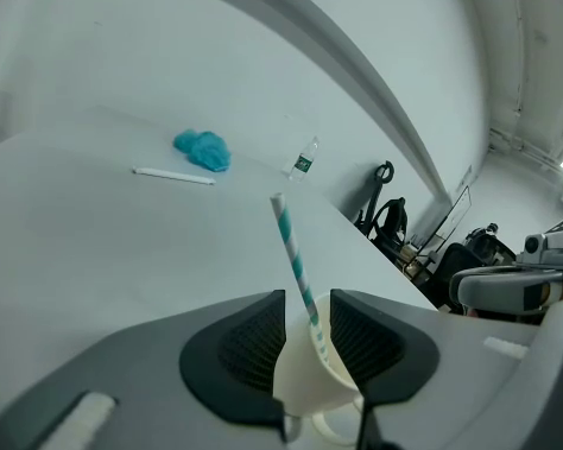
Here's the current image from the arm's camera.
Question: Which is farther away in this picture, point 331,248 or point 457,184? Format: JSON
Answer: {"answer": "point 457,184"}

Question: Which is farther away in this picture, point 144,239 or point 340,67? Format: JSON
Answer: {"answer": "point 340,67"}

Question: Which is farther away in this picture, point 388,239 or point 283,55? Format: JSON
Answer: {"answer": "point 388,239"}

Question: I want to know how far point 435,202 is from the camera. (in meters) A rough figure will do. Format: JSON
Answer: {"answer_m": 2.39}

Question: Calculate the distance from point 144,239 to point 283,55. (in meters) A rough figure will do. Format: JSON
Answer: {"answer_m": 0.91}

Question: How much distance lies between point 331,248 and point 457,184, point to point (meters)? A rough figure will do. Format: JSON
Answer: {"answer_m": 3.37}

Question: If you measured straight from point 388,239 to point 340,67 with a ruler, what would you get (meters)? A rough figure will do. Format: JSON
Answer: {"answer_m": 1.16}

